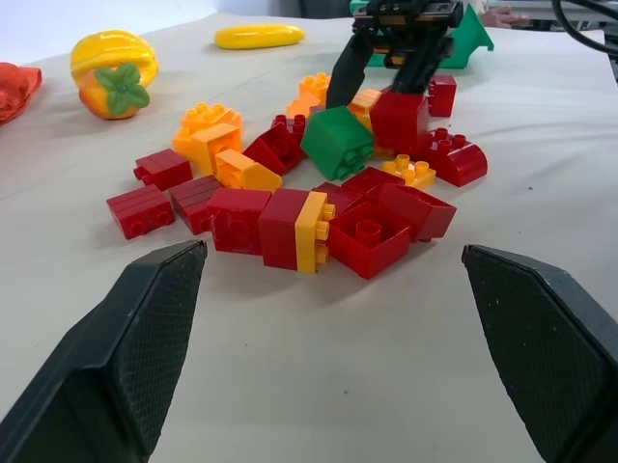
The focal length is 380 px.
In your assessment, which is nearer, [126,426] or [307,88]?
[126,426]

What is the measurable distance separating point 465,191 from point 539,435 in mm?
208

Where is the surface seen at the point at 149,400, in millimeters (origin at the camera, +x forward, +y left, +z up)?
(67, 28, -30)

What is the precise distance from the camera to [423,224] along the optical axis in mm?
193

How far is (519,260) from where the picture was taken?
82mm

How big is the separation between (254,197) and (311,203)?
32mm

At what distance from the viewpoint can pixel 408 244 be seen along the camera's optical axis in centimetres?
20.1

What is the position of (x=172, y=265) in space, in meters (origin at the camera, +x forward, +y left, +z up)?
(0.078, 0.028, -0.007)

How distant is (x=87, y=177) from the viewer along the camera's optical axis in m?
0.29

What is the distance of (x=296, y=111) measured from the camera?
0.34 meters

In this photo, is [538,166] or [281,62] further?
[281,62]

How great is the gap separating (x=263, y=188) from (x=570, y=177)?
8.55 inches

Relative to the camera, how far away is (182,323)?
0.08 metres

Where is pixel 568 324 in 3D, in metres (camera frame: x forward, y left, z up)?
(0.064, -0.044, -0.016)

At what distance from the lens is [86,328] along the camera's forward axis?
0.06 metres

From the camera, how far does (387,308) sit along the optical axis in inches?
7.07

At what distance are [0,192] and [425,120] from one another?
0.31m

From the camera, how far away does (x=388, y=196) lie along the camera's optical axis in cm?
20.4

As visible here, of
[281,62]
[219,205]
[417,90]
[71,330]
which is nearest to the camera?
[71,330]

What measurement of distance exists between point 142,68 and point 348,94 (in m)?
0.26

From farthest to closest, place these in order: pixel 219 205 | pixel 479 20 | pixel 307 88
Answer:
pixel 479 20 > pixel 307 88 > pixel 219 205

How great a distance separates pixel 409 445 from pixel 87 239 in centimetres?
20.8

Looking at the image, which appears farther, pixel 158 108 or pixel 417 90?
pixel 158 108
